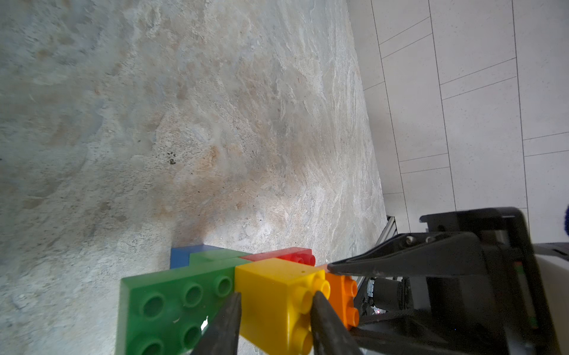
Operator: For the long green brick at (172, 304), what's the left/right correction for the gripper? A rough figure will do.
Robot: left 4 centimeters
